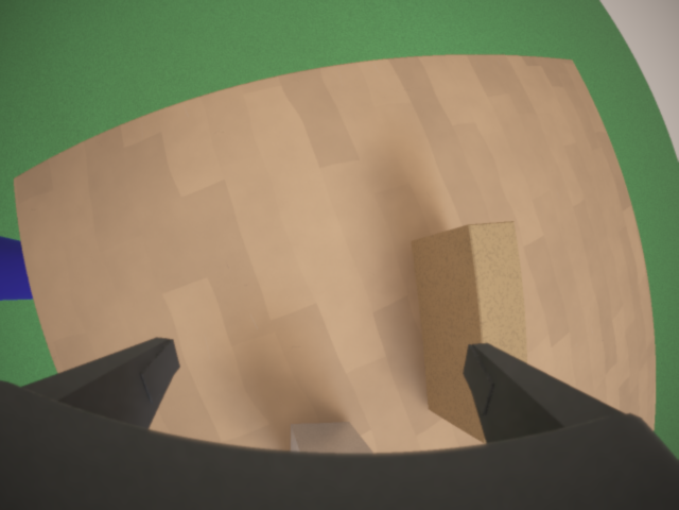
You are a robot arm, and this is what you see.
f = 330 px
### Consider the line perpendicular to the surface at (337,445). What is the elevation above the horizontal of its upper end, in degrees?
0°

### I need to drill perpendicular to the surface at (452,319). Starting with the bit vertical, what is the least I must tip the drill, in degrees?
90°

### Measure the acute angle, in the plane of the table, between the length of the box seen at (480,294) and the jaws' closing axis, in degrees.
83°

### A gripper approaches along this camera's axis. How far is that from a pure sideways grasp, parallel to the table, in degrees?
74°

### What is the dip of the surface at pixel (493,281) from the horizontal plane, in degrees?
0°

